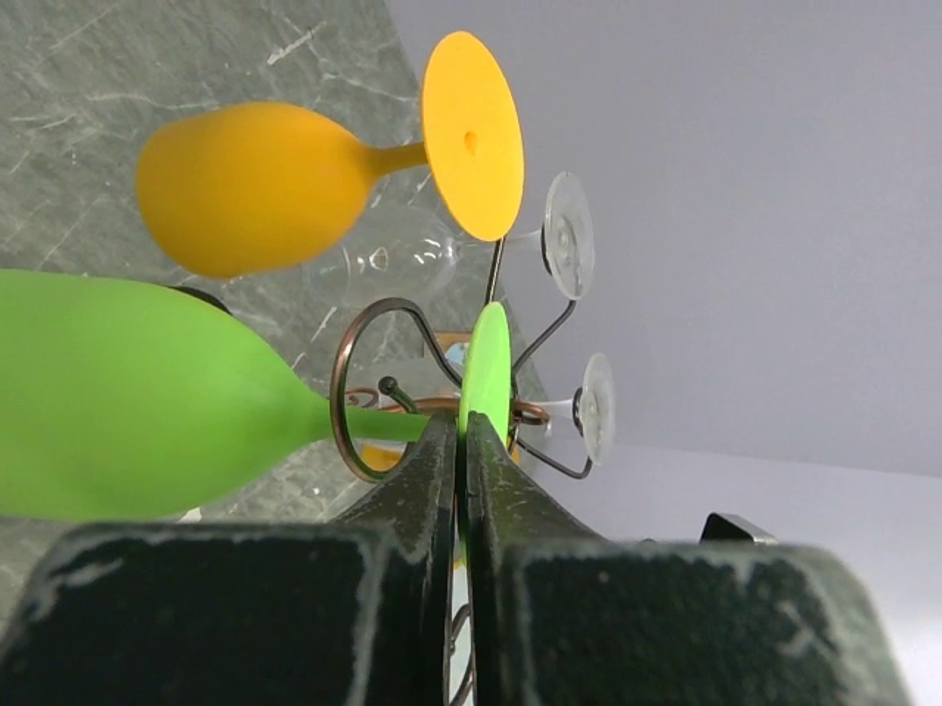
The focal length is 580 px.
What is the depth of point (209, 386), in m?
0.165
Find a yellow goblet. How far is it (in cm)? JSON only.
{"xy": [250, 187], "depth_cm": 25.1}
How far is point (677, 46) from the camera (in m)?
0.600
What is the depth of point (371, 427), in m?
0.177
